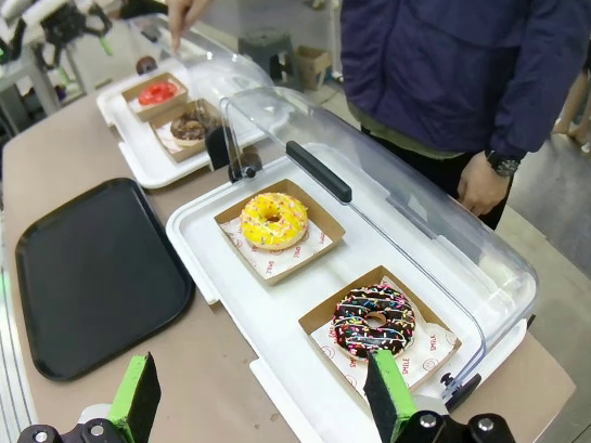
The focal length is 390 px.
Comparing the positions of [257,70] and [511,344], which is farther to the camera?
[257,70]

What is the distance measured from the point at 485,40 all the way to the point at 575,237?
1560 mm

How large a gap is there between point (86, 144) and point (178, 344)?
1.862 feet

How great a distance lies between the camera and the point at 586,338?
1.202 metres

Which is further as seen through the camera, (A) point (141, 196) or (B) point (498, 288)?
(A) point (141, 196)

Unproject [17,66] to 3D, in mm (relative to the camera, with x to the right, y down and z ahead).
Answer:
(-1372, -791, 1500)

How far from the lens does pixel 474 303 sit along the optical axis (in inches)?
12.01

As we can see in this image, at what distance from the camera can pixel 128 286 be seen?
1.721 feet

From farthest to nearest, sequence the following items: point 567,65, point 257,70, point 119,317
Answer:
point 257,70 > point 119,317 > point 567,65

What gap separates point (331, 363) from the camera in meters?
0.409

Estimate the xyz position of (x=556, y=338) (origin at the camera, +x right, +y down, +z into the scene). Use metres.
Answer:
(1.010, 0.438, 1.229)

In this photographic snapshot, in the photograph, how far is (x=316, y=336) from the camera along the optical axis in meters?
0.435

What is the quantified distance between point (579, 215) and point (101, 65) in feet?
11.472

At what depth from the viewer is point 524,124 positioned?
43.5cm

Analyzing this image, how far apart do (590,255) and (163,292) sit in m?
1.821

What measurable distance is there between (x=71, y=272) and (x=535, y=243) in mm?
1750

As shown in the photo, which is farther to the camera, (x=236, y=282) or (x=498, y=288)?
(x=236, y=282)

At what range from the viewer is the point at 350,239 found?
0.543 metres

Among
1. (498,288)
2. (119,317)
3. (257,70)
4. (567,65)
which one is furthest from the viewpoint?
(257,70)

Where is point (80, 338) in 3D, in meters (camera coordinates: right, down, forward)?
(-0.298, 0.161, 0.472)

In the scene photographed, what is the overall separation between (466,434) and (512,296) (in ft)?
0.814

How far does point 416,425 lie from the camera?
97 mm

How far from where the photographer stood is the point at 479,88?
0.499 m
